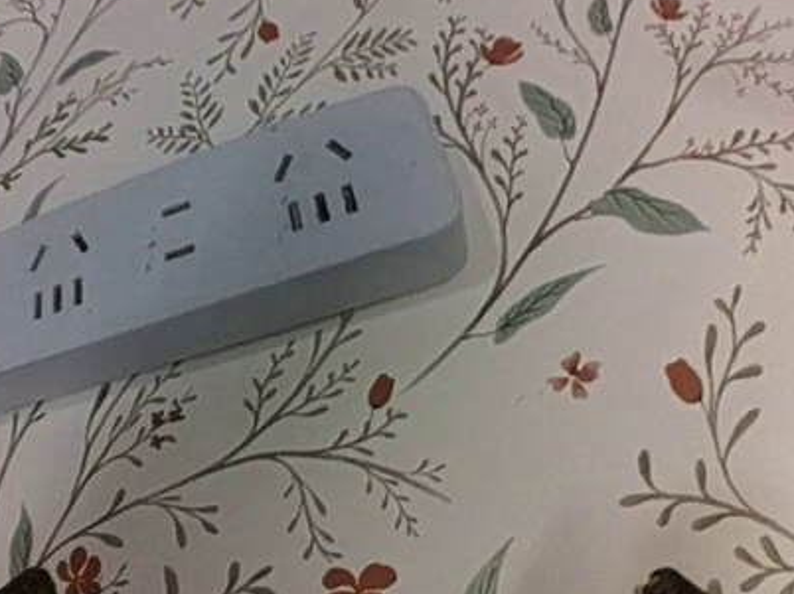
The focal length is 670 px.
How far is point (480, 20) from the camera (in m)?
0.20
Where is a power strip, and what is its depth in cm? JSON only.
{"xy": [324, 214], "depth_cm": 14.7}
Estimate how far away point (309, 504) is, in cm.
14.8
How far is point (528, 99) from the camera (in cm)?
18.0
